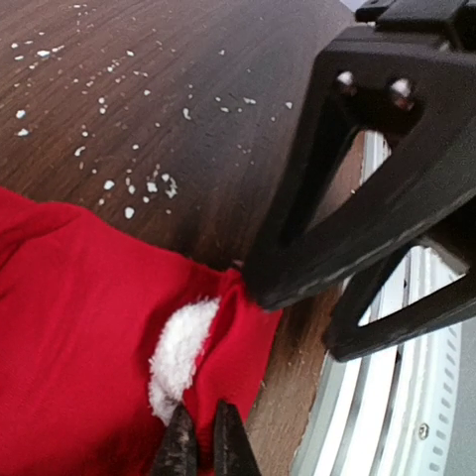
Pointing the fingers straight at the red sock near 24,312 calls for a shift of 5.2 cm to the left and 3.3 cm up.
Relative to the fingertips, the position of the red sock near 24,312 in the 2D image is higher.
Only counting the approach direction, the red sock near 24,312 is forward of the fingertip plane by 0.6 cm.
